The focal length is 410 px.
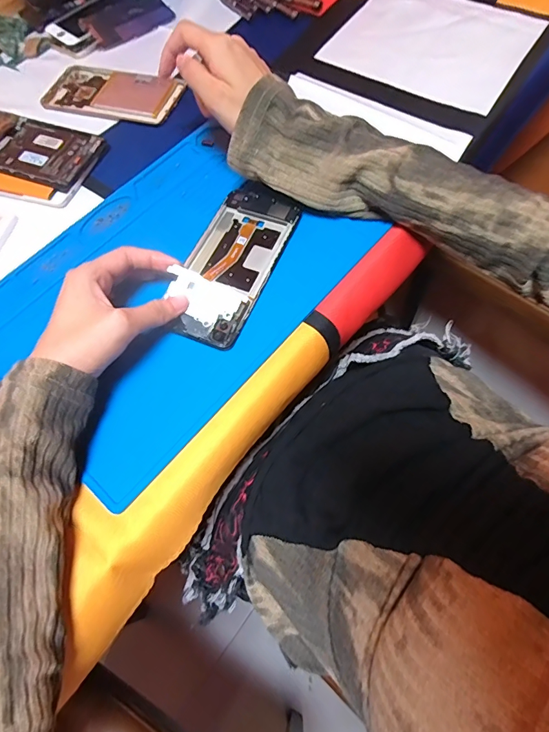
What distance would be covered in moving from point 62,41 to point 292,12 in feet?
0.940

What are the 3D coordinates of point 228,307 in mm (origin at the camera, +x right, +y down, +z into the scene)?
(-35, -44, 308)

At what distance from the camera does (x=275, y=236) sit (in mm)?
348

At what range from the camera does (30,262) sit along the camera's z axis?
356 millimetres

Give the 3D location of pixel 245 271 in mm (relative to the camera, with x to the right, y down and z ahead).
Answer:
(-24, -78, 335)

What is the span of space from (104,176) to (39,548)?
340 mm

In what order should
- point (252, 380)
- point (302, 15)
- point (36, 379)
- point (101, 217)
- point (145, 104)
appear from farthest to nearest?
point (302, 15) → point (145, 104) → point (101, 217) → point (252, 380) → point (36, 379)

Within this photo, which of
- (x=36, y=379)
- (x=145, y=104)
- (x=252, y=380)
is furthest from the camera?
(x=145, y=104)

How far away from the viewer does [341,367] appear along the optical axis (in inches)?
15.65

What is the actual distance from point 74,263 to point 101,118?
7.58 inches

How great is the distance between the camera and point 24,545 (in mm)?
221

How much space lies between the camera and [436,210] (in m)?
0.319

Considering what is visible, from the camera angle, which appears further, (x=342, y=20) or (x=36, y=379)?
(x=342, y=20)

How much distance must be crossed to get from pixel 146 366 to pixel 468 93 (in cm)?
41.7

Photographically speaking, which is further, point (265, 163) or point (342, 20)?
point (342, 20)

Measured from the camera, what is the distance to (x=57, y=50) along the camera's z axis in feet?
1.649

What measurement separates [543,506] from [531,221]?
215 mm

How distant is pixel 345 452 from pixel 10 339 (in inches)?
11.13

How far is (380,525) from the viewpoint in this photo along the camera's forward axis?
11.44 inches

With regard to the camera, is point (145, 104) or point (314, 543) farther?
point (145, 104)

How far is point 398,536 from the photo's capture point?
279 millimetres

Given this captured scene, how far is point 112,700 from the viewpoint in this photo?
1.593 ft

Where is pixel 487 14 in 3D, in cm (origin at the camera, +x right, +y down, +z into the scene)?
(24.7, -40.8, 47.2)
